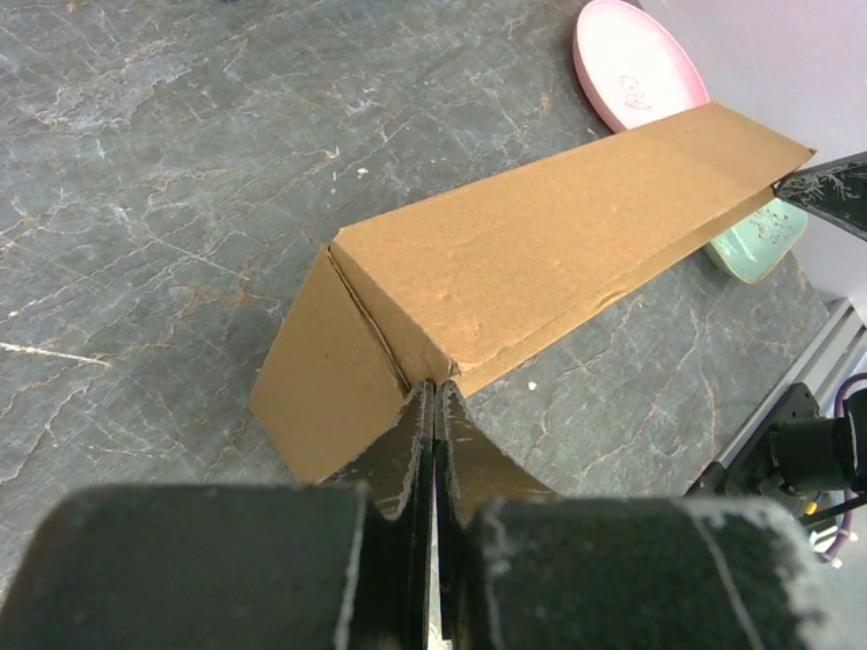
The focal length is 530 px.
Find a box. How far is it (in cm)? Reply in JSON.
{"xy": [453, 285], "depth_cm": 15.7}
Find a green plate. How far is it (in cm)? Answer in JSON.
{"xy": [751, 247], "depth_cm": 58.0}
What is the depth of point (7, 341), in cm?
25.9
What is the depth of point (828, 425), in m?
0.46
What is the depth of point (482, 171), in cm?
44.6
